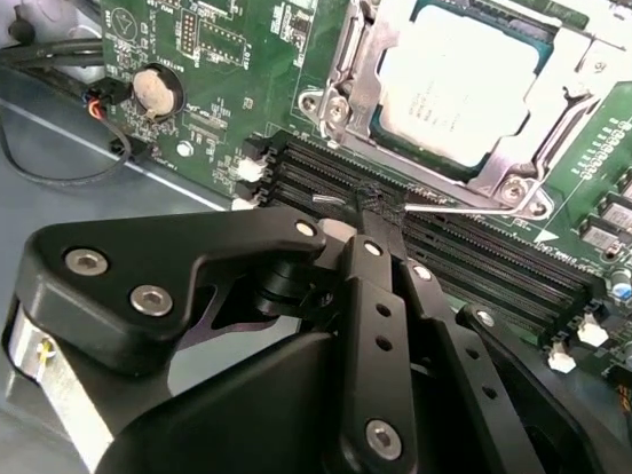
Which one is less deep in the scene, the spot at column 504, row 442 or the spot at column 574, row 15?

spot at column 504, row 442

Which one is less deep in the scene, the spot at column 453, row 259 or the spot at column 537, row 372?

spot at column 537, row 372

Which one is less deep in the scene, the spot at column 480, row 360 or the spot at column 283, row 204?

spot at column 480, row 360

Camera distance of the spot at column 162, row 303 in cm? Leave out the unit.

7.2

